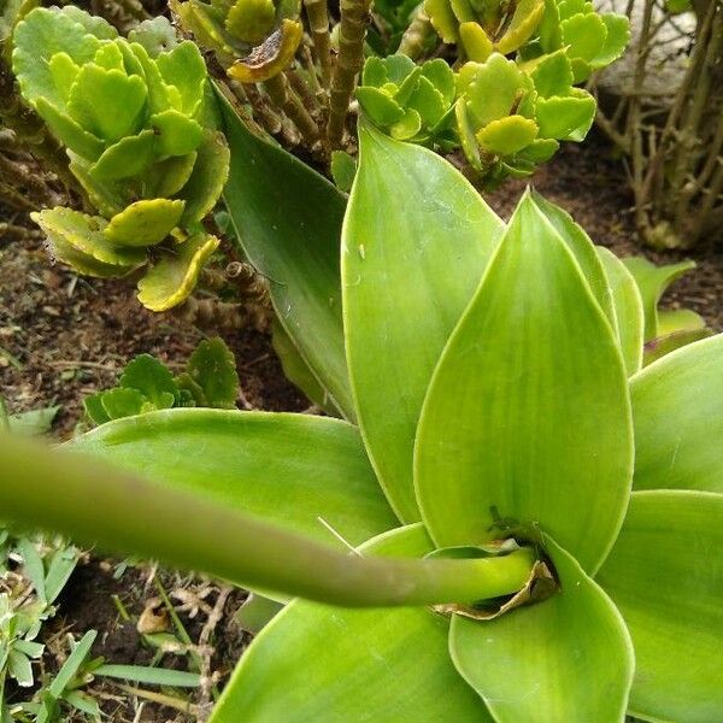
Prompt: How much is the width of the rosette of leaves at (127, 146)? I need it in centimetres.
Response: 9.0 centimetres

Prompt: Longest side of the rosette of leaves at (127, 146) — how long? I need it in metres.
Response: 0.140 metres

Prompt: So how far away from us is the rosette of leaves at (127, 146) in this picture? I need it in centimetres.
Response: 59.6 centimetres

